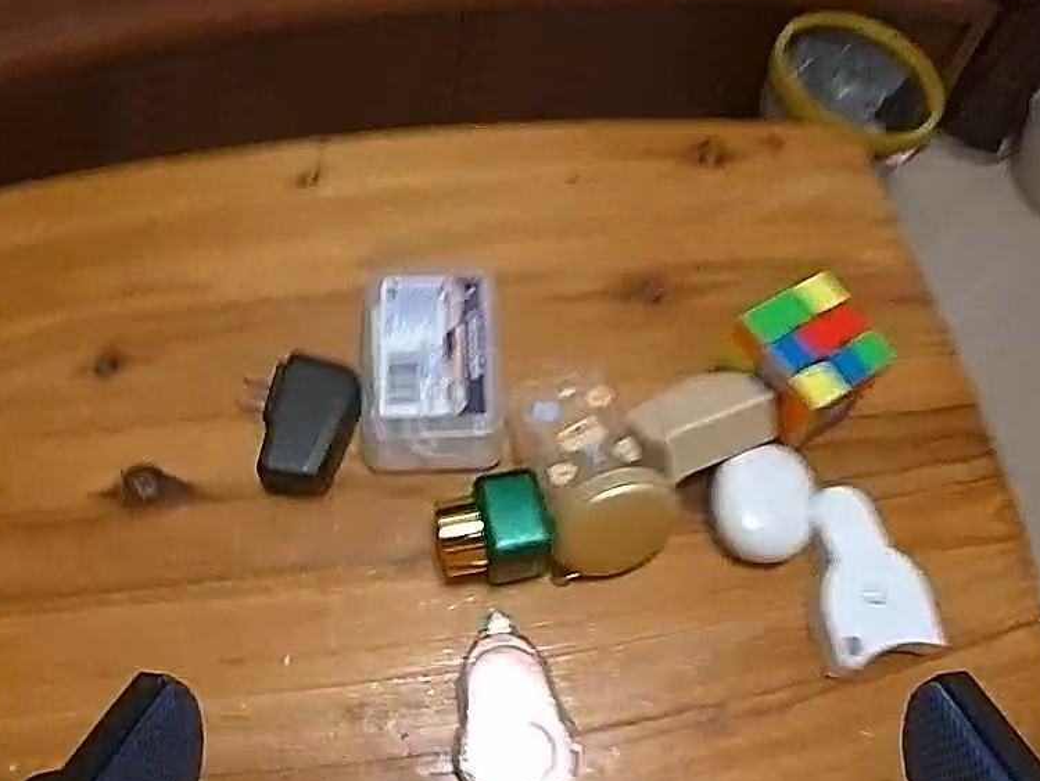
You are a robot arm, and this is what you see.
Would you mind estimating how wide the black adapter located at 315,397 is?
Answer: roughly 0.037m
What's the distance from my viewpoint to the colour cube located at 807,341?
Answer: roughly 0.349m
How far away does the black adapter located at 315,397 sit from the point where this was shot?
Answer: roughly 0.343m
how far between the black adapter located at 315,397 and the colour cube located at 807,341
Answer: roughly 0.207m
